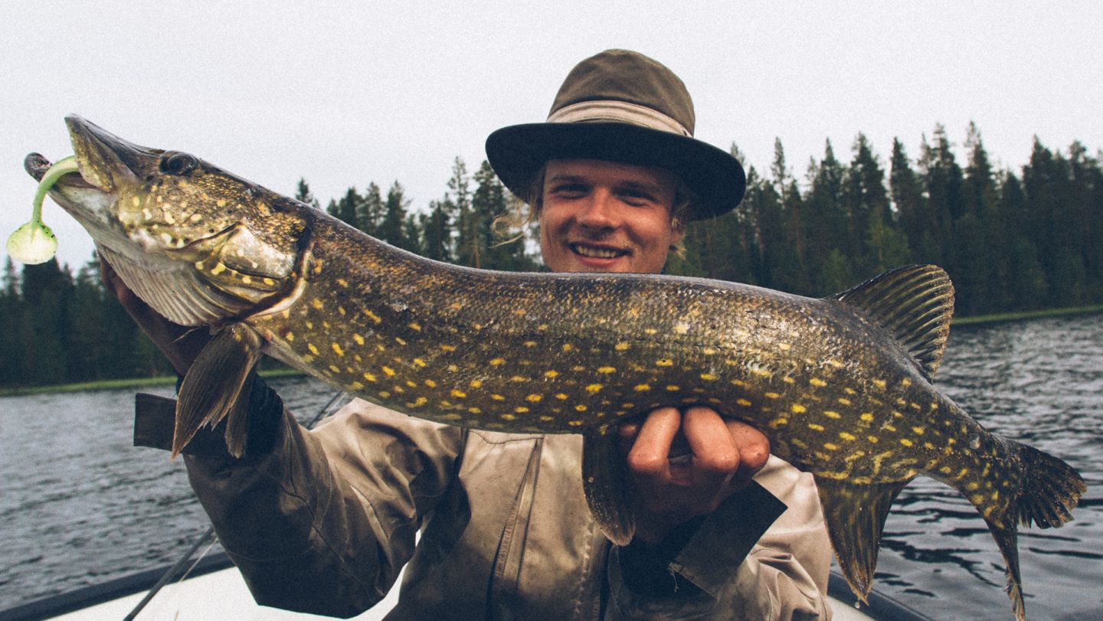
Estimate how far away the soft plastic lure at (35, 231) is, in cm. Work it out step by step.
Edge pixels: (75, 156), (16, 262)
Real size ~ 7.0 cm
Apparent size = sqrt((75 - 16)**2 + (262 - 156)**2) = 121 px
Focal length ~ 790 px
Depth = focal length * real size / apparent size = 790 * 7.0 / 121 = 45.7 cm
